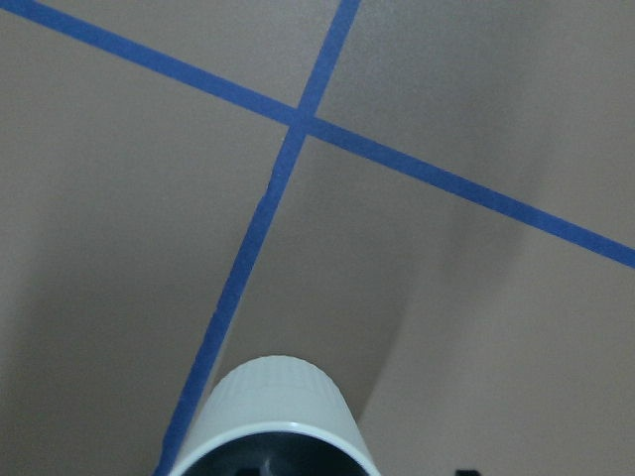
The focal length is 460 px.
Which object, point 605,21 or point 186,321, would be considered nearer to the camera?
point 186,321

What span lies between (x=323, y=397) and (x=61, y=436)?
0.461ft

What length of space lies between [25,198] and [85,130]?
0.046m

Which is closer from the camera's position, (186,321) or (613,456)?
(186,321)

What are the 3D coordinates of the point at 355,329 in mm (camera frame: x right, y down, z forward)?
(20, 50, 246)

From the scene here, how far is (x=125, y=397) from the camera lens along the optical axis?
23.5 centimetres

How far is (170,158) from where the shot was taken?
0.779 feet

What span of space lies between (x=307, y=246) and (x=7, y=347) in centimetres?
16.0

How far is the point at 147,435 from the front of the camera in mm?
236

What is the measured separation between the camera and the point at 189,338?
0.782 ft

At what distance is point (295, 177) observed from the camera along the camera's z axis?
243mm

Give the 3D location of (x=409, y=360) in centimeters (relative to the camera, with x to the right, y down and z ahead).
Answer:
(4.9, 6.7, 24.8)

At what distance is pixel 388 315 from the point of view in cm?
24.7

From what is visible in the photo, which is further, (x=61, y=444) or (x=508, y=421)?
(x=508, y=421)

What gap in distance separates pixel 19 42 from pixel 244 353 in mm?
196

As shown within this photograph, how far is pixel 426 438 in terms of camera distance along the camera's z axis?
249 millimetres

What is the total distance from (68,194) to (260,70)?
0.384ft

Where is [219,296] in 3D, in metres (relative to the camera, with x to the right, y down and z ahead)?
(-0.052, 0.031, 0.240)

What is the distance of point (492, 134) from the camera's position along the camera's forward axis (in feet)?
0.828

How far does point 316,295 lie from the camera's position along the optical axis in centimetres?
24.4

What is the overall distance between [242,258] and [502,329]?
0.147 m
